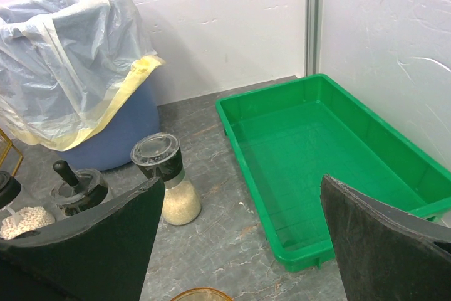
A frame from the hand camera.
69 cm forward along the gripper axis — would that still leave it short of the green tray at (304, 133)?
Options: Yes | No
No
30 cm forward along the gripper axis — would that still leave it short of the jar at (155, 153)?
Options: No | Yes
No
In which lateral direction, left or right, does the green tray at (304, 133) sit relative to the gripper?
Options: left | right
right
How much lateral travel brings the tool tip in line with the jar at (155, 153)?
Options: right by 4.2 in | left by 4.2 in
left by 4.2 in
